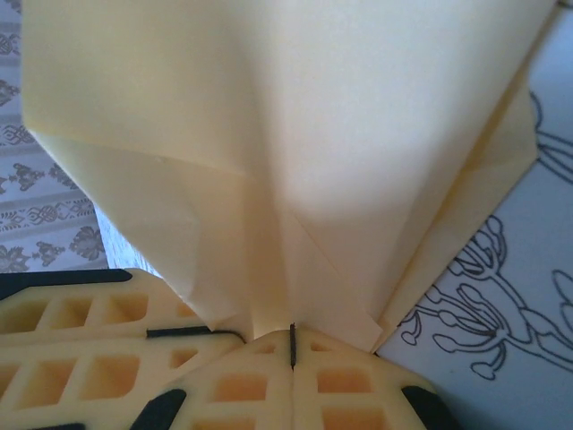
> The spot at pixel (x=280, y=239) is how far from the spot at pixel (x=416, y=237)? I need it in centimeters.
~2.9 cm
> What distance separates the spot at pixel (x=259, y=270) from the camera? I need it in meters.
It's roughly 0.078 m from the lens.
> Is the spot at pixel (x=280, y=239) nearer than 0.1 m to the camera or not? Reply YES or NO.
YES.
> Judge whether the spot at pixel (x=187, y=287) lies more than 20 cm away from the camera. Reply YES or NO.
NO.
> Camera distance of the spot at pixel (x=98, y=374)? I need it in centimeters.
Looks like 7.5 cm.
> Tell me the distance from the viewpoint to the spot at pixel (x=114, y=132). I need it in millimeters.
Its depth is about 58 mm.
